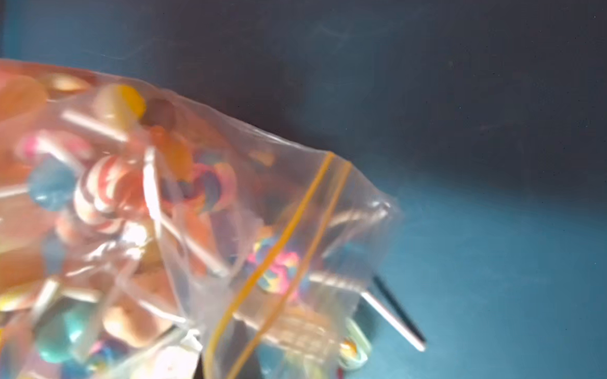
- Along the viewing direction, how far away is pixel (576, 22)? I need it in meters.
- 0.114 m
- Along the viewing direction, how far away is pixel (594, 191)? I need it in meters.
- 0.120 m
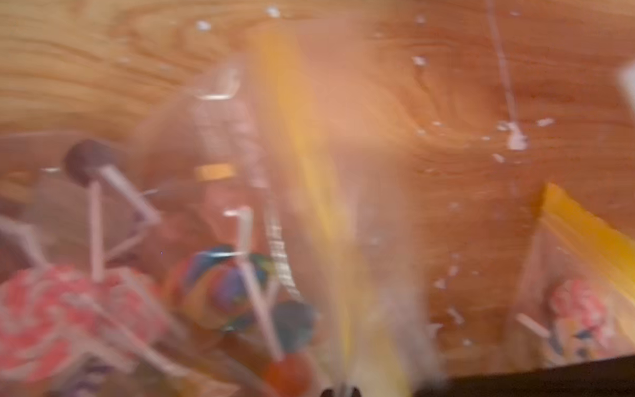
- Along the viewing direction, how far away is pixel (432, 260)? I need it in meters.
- 0.144 m
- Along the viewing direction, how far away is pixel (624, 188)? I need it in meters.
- 0.176 m
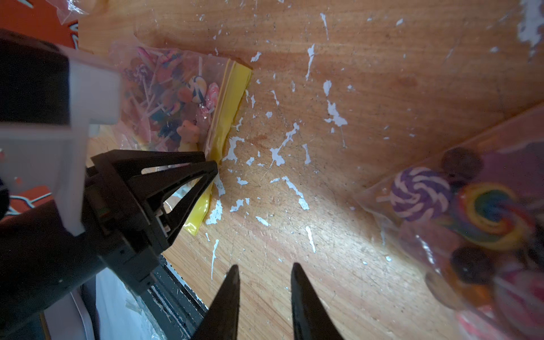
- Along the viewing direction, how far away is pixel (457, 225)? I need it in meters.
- 0.087 m
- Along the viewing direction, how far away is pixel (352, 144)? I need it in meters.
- 0.129 m
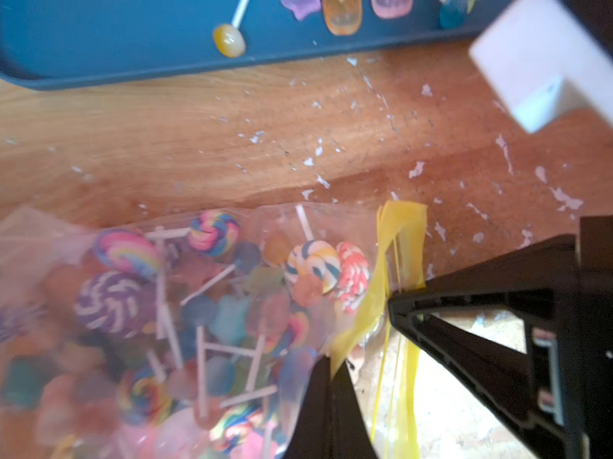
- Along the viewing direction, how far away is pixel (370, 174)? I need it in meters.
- 0.144 m
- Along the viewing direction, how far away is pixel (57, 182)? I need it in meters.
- 0.154 m
